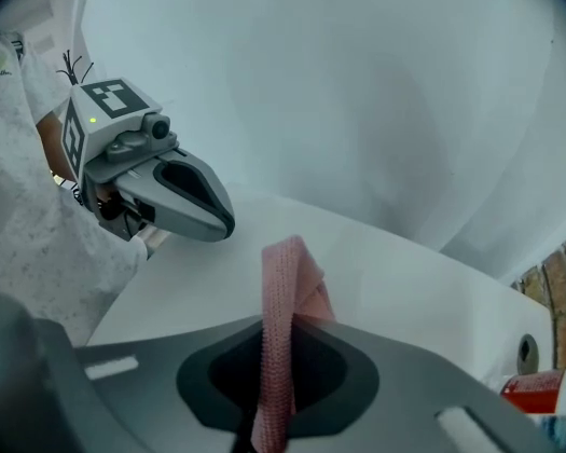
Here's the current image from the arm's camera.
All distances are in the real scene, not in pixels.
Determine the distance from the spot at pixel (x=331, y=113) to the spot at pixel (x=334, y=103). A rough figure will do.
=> Approximately 0.02 m.
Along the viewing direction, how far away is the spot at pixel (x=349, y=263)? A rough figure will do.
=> Approximately 0.16 m.
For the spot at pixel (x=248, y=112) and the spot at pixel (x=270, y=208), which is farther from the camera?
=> The spot at pixel (x=248, y=112).
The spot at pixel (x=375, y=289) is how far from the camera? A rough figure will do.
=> Approximately 0.14 m.
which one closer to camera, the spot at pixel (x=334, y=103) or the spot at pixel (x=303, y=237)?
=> The spot at pixel (x=303, y=237).
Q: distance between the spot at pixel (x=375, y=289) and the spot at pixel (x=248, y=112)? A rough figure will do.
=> Approximately 0.46 m.
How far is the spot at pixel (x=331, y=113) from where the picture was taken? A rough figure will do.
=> Approximately 0.28 m.
